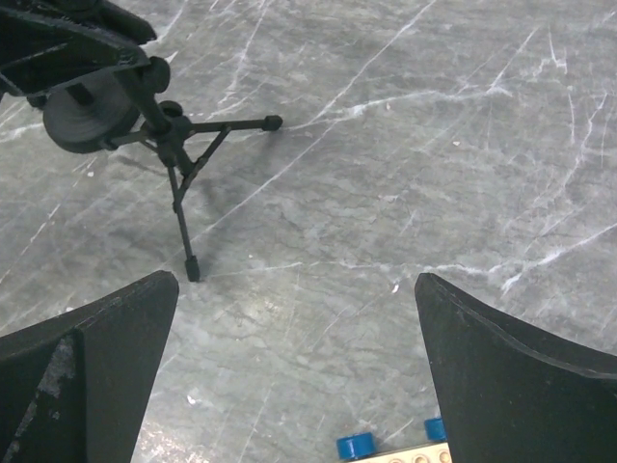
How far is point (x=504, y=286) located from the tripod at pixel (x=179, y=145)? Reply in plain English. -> In the real scene, point (x=504, y=286) and the tripod at pixel (x=179, y=145) are separated by 28.3 cm, point to point.
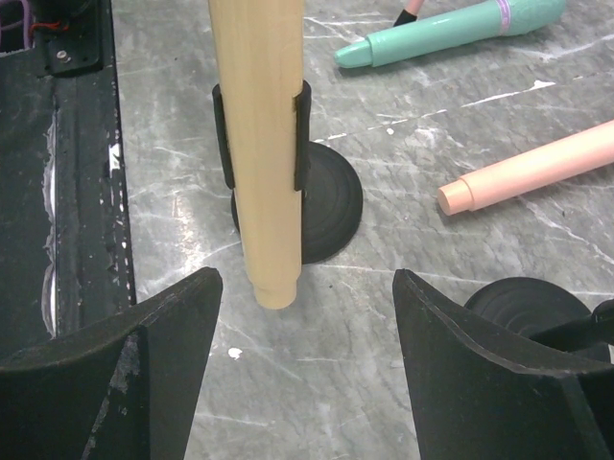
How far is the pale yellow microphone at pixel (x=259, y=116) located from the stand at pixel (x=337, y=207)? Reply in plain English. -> In the real scene, the pale yellow microphone at pixel (x=259, y=116) and the stand at pixel (x=337, y=207) are separated by 19.3 cm, point to point.
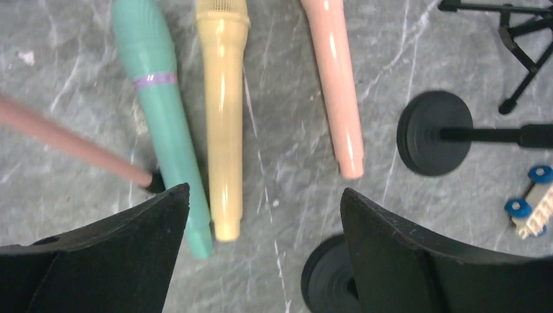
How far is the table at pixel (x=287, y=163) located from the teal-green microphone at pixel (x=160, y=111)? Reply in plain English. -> In the real scene, the table at pixel (x=287, y=163) and the teal-green microphone at pixel (x=160, y=111) are separated by 14.1 cm, point to point.
